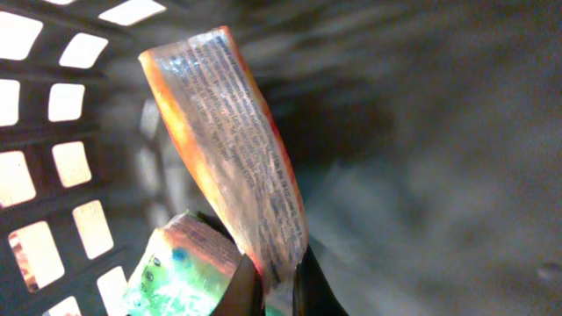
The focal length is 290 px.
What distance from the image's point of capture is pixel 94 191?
0.14 m

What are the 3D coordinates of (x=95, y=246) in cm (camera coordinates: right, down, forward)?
(-8.8, 4.1, 13.4)

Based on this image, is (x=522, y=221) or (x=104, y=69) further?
(x=104, y=69)

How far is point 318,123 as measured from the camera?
0.11m

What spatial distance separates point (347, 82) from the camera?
10.6 centimetres

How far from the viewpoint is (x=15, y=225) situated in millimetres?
108

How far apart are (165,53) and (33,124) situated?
8.0 centimetres

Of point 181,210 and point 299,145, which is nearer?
point 299,145

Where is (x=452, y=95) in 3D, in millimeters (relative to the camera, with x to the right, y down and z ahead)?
(58, -22, 96)

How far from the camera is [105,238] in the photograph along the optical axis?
0.455ft

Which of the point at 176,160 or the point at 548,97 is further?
the point at 176,160

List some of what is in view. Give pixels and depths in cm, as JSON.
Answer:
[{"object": "orange-edged snack packet", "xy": [234, 150], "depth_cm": 7.8}, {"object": "green packet", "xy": [180, 272], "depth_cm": 11.6}]

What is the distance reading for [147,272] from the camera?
11.8cm

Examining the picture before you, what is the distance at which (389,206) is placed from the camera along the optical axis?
112 millimetres

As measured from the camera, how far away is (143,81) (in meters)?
0.13

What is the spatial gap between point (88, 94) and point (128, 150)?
0.03 metres

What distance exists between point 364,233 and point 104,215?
0.405ft

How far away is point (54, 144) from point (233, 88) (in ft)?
0.31
